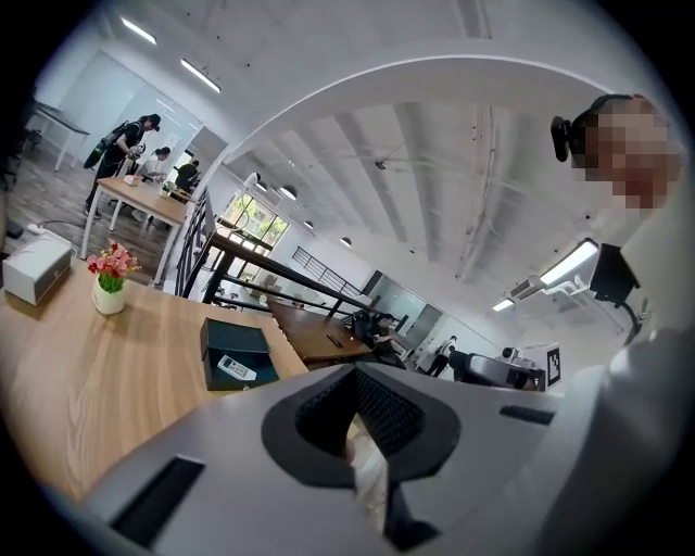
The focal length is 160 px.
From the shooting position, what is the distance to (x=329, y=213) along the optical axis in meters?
6.821

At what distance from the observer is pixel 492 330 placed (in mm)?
4226

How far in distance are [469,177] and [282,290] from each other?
8485mm

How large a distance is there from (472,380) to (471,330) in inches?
237.51

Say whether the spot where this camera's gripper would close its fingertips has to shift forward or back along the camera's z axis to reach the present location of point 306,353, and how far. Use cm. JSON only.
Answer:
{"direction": "forward", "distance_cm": 79.7}

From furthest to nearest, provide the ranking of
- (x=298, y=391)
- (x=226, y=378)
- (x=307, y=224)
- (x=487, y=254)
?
1. (x=307, y=224)
2. (x=487, y=254)
3. (x=226, y=378)
4. (x=298, y=391)

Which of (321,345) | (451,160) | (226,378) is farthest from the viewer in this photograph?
(451,160)

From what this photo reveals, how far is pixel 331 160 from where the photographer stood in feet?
12.548

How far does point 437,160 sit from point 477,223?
130.0 cm

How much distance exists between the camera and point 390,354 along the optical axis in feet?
7.653

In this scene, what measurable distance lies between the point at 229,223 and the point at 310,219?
341.6 cm

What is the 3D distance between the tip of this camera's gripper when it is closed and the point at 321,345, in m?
1.101

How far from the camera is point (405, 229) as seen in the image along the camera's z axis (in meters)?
5.170

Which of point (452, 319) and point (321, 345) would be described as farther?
point (452, 319)

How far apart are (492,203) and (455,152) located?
96.2 centimetres

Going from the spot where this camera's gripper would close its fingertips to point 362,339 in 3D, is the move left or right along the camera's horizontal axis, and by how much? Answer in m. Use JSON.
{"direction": "right", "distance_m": 0.135}

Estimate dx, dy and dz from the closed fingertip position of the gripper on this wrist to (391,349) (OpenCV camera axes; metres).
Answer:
(0.688, 1.079, 2.461)

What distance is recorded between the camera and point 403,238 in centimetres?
576.7

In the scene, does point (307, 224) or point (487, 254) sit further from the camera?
point (307, 224)

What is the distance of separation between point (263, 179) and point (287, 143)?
2459 mm

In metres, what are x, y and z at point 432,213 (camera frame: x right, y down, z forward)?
(2.037, -1.667, 3.608)

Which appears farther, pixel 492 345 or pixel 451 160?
pixel 492 345

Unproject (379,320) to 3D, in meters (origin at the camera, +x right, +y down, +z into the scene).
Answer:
(0.526, 0.700, 2.812)

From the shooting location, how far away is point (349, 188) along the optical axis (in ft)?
15.364

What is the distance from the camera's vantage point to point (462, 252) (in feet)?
12.502

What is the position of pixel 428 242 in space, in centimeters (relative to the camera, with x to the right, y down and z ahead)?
(239.4, -117.3, 464.2)

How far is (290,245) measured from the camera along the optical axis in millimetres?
6892
